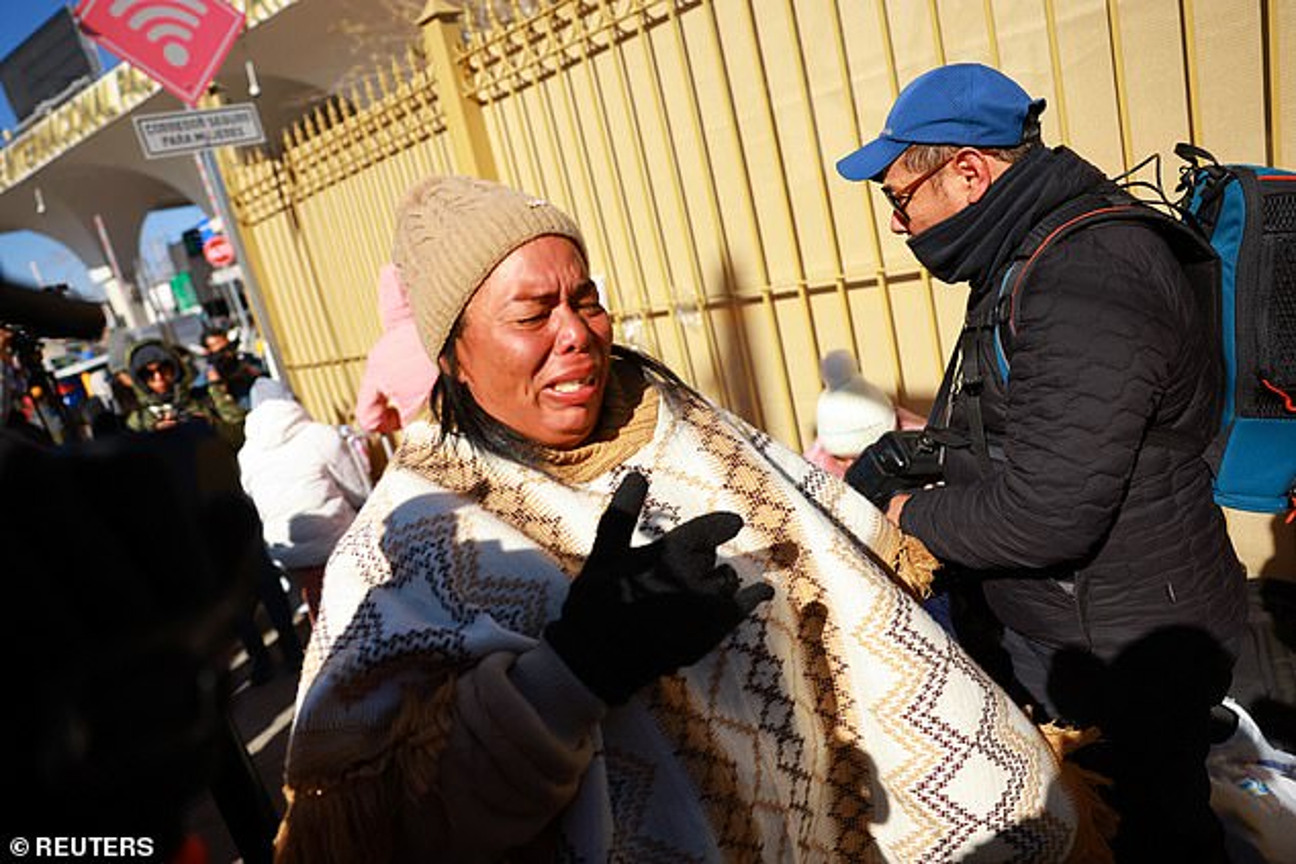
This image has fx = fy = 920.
| the black puffy jacket located at [1086, 427] long side | 0.611 metres |
| est. distance the black puffy jacket located at [1086, 427] to the black glove located at [649, 599] | 0.566 metres |
| 3D dist the beige pompom hat located at [463, 244] to the black camera located at [896, 464] | 0.738 metres |
| object length the blue baseball cap located at [947, 117] | 0.258 metres |
